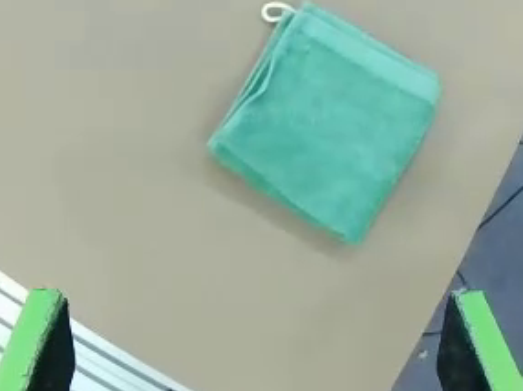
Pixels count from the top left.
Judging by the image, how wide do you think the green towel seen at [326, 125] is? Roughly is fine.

17 centimeters.

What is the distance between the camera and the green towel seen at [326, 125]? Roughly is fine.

61 centimeters.

